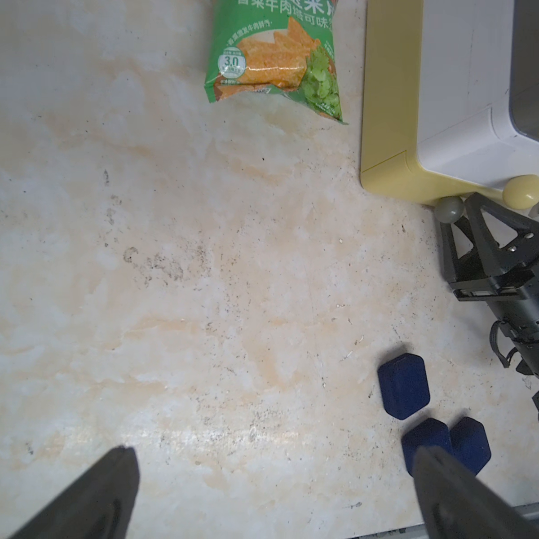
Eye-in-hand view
> Homework: in the wrist camera image, how far above or below the gripper axis is the yellow knob (cm)? Format: JSON Positive means down.
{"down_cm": -4.1}
> Which way should the end effector shift to line up with the yellow knob, left or right? Format: JSON
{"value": "right"}
> Please estimate how far the yellow knob lies ahead of the gripper tips along its pointing axis. (Unit: cm) Format: JSON
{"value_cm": 20.6}
